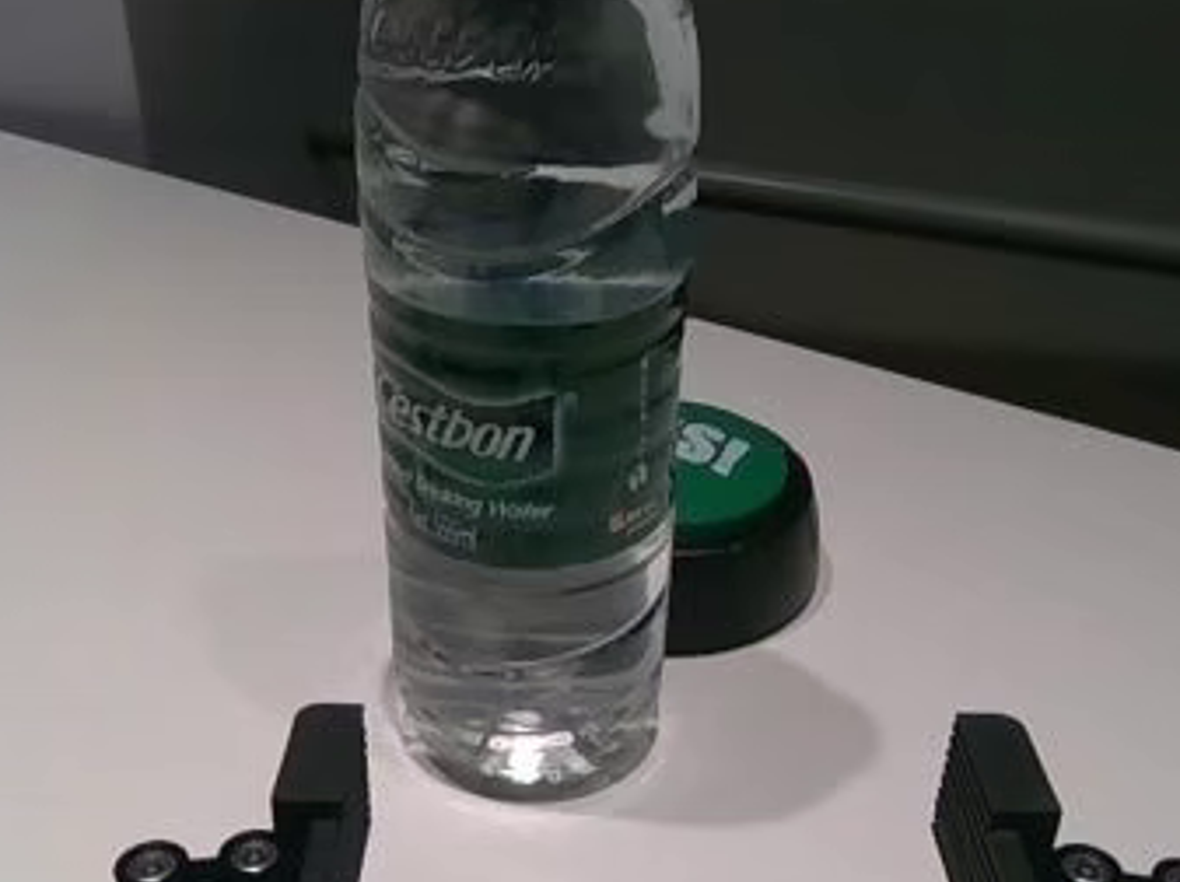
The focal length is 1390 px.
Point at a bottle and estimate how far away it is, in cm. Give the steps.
Pixel: (526, 320)
Edge pixels: (365, 262), (688, 262)
Size in the image = 688 - 365 = 323 px
True size ≈ 5.8 cm
Distance = focal length · true size / size in the image = 1390 · 5.8 / 323 = 25.0 cm
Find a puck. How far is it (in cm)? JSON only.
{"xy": [740, 512], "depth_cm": 35.3}
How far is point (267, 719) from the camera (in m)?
0.337
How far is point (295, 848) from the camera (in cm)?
15.0
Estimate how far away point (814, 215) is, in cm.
78.8
